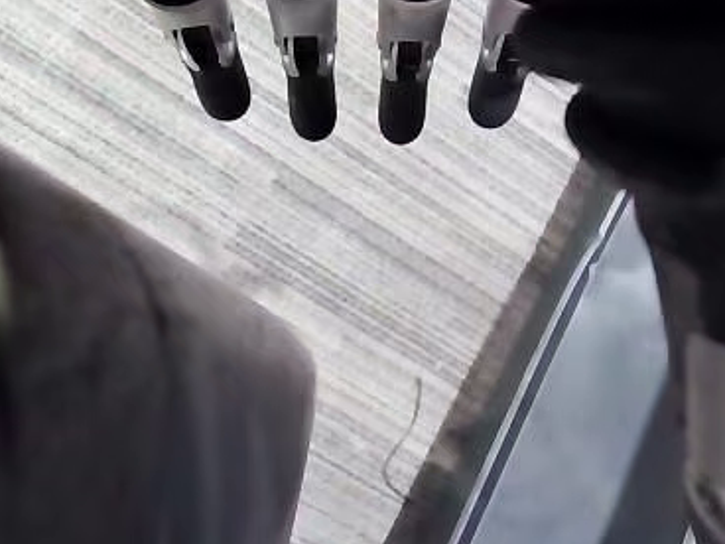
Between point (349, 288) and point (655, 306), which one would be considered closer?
point (655, 306)

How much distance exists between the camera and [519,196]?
2.053 ft

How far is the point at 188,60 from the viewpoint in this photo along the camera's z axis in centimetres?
14.8

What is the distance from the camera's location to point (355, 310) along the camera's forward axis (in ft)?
1.873

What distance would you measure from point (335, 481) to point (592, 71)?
53.1 cm

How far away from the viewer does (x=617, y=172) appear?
6.9cm

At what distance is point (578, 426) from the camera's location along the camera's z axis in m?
0.462

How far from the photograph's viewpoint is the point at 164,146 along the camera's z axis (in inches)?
21.44

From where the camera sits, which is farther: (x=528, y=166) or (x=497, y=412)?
(x=528, y=166)

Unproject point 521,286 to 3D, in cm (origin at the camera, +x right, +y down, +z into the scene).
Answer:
(16.3, 1.5, 61.3)

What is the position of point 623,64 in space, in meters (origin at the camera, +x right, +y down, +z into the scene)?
(0.025, -0.020, 0.058)

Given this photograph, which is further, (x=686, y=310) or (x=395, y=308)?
(x=395, y=308)

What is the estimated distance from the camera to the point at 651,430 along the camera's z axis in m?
0.475

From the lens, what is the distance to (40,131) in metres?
0.522

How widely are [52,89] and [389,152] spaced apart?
303 millimetres

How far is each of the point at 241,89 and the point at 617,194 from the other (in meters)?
0.426

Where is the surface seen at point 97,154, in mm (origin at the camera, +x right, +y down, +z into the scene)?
(-229, -102, 531)

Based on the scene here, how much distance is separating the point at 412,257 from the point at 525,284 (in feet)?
0.403

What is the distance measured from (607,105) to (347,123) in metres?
0.542

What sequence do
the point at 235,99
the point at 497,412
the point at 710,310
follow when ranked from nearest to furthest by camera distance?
the point at 710,310 → the point at 235,99 → the point at 497,412

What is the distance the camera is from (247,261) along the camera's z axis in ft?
1.811

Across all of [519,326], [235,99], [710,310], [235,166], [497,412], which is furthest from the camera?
[519,326]
